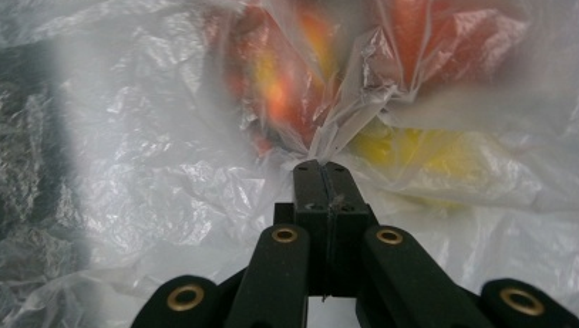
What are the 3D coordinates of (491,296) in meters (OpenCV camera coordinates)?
(0.038, 0.025, 0.058)

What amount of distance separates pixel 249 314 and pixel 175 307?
0.015 meters

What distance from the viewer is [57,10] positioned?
21.7 centimetres

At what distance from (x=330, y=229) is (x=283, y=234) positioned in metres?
0.013

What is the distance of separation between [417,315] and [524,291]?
0.081 feet

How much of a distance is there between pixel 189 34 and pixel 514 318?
0.749 ft

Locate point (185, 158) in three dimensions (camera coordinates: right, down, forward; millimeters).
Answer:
(-67, -4, 198)

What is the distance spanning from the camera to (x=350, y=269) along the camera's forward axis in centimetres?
8.0

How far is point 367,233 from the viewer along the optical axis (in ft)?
0.246

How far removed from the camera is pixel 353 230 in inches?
3.11

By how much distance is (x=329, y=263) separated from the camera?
3.17 inches

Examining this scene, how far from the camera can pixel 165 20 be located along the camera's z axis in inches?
8.59

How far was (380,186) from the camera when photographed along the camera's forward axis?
19.2 centimetres

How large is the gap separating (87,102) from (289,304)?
21.5 centimetres

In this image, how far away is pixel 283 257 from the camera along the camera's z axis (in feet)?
0.218

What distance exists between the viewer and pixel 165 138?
0.660 ft

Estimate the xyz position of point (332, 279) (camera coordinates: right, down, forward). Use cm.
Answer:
(1.1, 3.0, 8.1)
